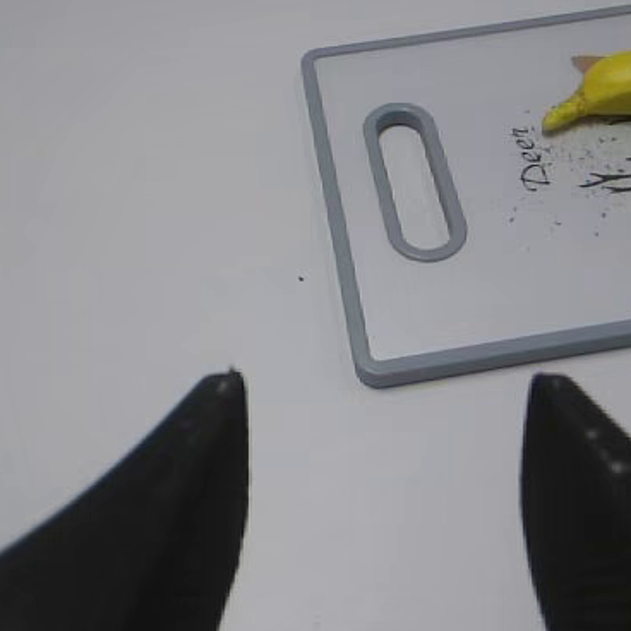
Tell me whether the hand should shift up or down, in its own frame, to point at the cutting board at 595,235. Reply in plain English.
Shift down.
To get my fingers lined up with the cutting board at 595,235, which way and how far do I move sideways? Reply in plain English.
Probably 10.7 centimetres right.
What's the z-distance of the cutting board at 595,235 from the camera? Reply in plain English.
41.5 centimetres.
